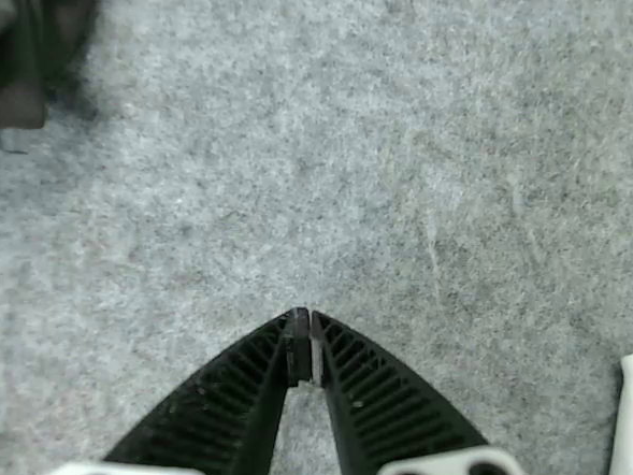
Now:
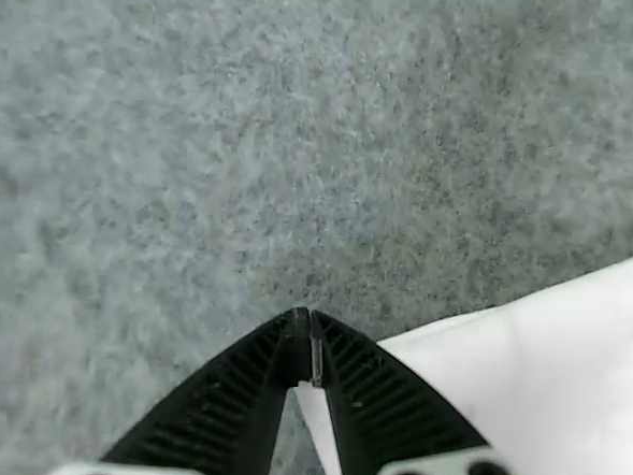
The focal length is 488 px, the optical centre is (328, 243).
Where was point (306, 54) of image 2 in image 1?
out of view
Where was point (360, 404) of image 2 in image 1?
on the gripper
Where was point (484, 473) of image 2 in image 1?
on the gripper
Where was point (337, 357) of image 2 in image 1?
on the gripper
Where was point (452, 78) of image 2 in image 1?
out of view
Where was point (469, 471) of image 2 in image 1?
on the gripper
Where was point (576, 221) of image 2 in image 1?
out of view
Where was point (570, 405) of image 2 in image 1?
out of view
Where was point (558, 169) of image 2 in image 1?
out of view
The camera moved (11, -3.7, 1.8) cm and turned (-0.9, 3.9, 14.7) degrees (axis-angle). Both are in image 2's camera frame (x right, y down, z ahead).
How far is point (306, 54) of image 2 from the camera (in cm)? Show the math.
Same point in image 1: out of view, so can't triangulate
Depth by eye: about 13.5 cm
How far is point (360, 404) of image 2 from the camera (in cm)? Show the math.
Same point in image 1: it moves with the camera, so can't triangulate
Depth by eye: about 9.2 cm
